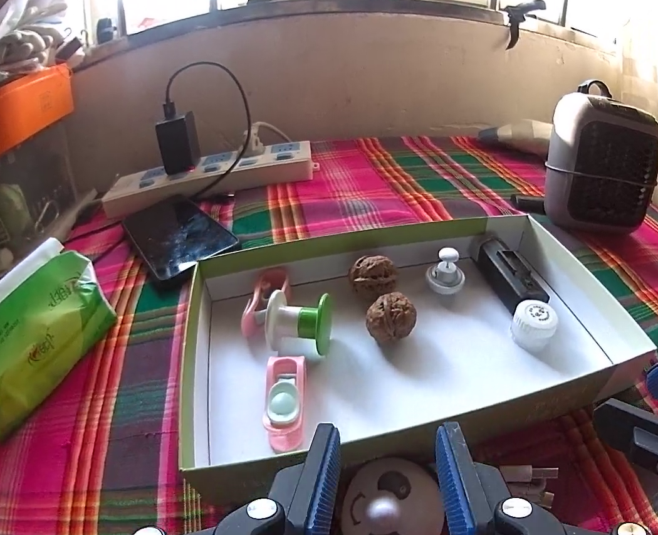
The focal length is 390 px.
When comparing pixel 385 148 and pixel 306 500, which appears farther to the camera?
pixel 385 148

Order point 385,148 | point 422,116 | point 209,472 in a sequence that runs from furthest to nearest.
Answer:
point 422,116 → point 385,148 → point 209,472

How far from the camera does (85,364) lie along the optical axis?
22.4cm

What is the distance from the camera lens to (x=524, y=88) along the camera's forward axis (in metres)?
0.55

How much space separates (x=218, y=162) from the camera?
0.43m

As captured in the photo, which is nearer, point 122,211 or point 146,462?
point 146,462

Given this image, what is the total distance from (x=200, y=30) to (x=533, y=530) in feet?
2.00

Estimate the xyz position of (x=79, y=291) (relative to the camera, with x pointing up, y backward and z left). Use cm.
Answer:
(-0.8, -22.5, 17.2)

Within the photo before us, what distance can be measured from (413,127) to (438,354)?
467 mm

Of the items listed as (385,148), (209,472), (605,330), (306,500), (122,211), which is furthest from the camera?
(385,148)

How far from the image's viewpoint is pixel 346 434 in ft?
0.56

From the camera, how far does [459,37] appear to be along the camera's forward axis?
497mm

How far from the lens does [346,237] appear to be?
25.2cm

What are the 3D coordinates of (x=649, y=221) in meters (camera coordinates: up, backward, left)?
(0.076, -0.347, -0.377)

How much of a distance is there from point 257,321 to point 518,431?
0.16 meters

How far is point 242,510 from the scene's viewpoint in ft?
0.24

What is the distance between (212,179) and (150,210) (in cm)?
7.5

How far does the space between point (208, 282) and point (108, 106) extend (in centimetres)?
42.9

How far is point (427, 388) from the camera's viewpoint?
188 millimetres

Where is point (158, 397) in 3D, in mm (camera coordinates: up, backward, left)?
(-70, -199, 101)

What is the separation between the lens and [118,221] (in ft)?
1.32

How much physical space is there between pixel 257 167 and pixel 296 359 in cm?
27.9

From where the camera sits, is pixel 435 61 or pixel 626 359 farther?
pixel 435 61
